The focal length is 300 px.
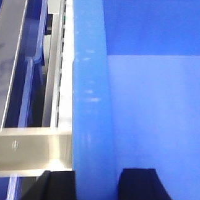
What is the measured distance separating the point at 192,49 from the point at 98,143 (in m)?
0.237

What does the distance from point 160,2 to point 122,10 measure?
33mm

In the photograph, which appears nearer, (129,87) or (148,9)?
(148,9)

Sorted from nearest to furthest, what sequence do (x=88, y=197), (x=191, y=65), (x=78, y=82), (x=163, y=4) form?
(x=88, y=197), (x=78, y=82), (x=163, y=4), (x=191, y=65)

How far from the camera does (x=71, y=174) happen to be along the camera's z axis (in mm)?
104

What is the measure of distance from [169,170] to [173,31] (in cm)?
13.1

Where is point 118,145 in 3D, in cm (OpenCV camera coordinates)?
(1.9, 4.5, 30.5)

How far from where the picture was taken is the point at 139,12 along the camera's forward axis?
0.896ft

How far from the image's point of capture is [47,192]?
9.7cm

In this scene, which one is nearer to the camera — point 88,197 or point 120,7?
point 88,197

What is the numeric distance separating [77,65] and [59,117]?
0.285 meters

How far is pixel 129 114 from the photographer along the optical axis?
31.1 centimetres

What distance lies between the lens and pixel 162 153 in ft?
0.911

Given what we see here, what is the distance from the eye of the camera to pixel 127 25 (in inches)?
11.50

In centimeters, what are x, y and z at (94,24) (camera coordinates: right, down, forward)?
(-0.2, -3.2, 12.9)

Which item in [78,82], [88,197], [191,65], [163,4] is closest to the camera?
[88,197]

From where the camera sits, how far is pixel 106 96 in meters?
0.116

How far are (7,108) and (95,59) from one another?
0.886ft

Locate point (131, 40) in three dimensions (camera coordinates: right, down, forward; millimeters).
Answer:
(32, -60, 309)

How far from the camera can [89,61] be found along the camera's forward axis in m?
0.119

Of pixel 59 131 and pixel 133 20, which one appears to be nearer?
pixel 133 20

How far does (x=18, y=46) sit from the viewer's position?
0.422 meters

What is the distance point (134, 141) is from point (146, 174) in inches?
7.52
